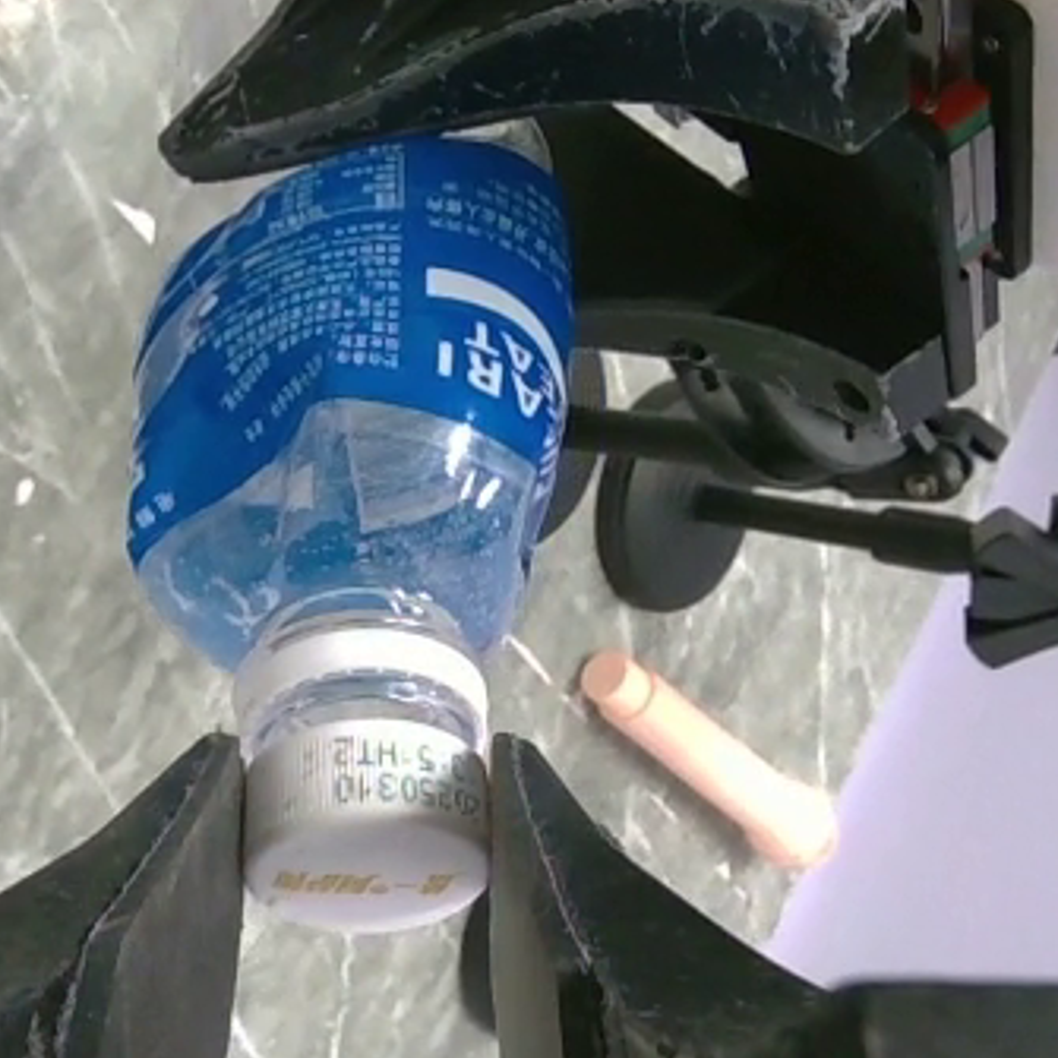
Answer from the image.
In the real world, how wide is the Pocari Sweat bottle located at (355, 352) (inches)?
2.3

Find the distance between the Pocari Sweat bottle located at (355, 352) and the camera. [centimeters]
17.1

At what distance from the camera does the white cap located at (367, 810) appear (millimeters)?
135

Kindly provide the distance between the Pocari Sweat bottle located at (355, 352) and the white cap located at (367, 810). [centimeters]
6.8

